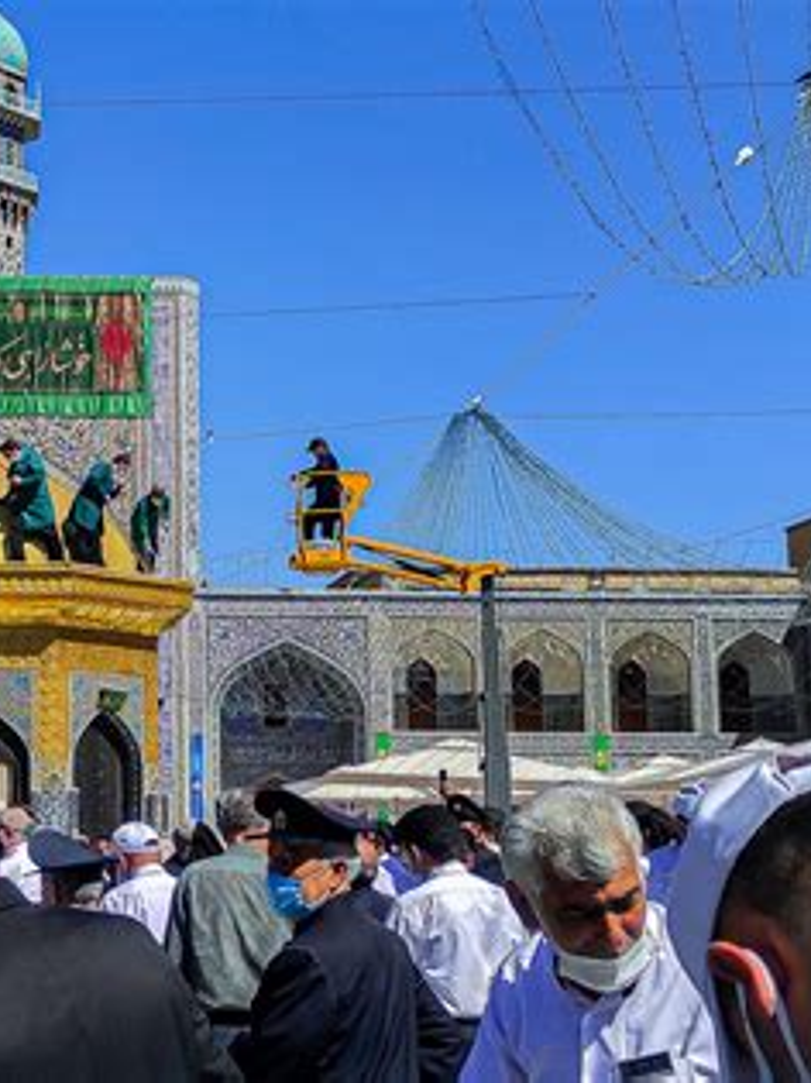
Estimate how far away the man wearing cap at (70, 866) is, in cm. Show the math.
Edges: (31, 860), (111, 860)
Physical span ≈ 25.1 cm
Span in the image = 111 − 31 = 80 px
Focal length ≈ 1880 px
Depth = focal length × physical span ÷ span in the image = 1880 × 25.1 ÷ 80 = 589.9 cm
